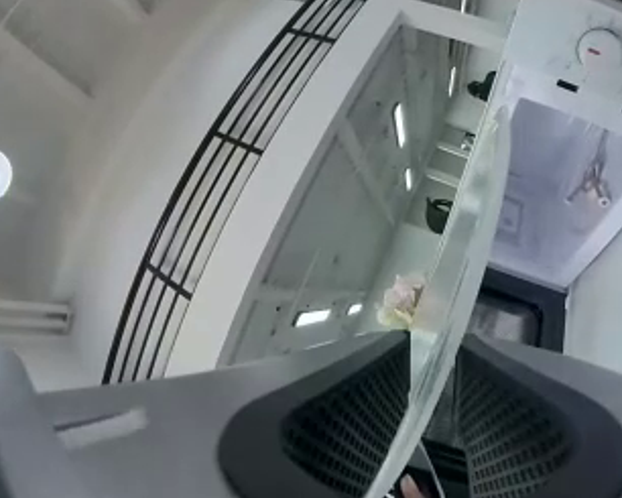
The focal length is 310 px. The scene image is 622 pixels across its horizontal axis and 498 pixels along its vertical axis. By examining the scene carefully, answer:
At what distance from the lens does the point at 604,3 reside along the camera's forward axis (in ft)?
0.391

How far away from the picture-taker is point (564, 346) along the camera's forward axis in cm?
37.7

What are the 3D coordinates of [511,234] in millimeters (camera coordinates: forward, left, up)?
(459, -340, 15)

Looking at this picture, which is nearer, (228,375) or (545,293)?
(228,375)

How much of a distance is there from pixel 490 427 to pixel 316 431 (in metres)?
0.056

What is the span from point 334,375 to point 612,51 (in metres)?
0.304

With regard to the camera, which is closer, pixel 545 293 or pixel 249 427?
pixel 249 427

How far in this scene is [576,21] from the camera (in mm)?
143

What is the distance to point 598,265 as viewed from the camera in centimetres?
33.4

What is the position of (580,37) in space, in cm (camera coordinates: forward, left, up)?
(14.9, -20.9, 17.7)

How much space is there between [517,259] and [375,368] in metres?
0.475

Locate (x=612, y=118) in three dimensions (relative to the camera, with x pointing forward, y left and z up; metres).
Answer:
(0.187, -0.290, 0.126)

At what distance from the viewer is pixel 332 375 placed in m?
0.088

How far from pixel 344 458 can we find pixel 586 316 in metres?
0.464

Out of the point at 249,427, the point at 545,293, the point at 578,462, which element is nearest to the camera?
the point at 578,462

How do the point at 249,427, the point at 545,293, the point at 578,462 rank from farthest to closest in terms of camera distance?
the point at 545,293
the point at 249,427
the point at 578,462

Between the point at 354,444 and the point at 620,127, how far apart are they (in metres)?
0.357

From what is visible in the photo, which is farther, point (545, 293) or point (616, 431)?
point (545, 293)

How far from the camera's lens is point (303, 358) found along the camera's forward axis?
0.100m

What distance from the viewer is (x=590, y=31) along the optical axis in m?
0.138

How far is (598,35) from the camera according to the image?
0.135 metres

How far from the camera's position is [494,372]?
0.079 metres

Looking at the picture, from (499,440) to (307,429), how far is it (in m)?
0.059
